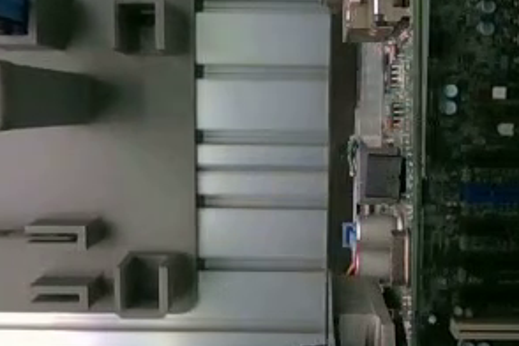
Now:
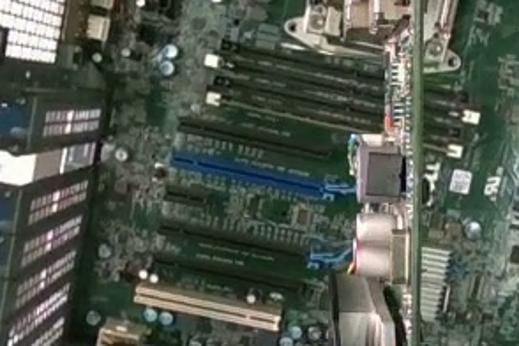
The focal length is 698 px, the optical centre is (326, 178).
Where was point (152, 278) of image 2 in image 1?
[467, 312]
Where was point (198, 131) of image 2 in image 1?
[484, 163]
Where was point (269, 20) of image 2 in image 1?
out of view
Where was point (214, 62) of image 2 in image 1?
[502, 94]
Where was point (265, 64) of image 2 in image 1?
out of view
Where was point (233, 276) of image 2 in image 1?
out of view
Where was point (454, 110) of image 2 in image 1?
out of view
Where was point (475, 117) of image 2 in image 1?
out of view
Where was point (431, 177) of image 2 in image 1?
out of view
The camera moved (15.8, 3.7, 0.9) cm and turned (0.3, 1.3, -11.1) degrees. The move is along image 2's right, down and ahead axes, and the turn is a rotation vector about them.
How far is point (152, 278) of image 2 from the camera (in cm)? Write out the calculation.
Match in image 1: (467, 312)
Lens distortion: small
Corrected for the turn = (467, 312) rotated by (-0.3, -1.3, 11.1) degrees = (422, 338)
Disparity in x = 422 - 152 = 270 px
Pixels from centre = 422 - 326 = 96 px
Depth = (focal length * move right - pixels from centre * move ahead) / disparity = (698 * 15.8 - 96 * 0.9) / 270 = (11028.4 - 86.4) / 270 = 10942 / 270 = 40.5 cm
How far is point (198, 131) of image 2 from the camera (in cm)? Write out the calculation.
Match in image 1: (484, 163)
Lens distortion: small
Corrected for the turn = (484, 163) rotated by (-0.3, -1.3, 11.1) degrees = (467, 196)
Disparity in x = 467 - 198 = 269 px
Pixels from centre = 467 - 326 = 141 px
Depth = (focal length * move right - pixels from centre * move ahead) / disparity = (698 * 15.8 - 141 * 0.9) / 269 = (11028.4 - 126.9) / 269 = 10901.5 / 269 = 40.5 cm
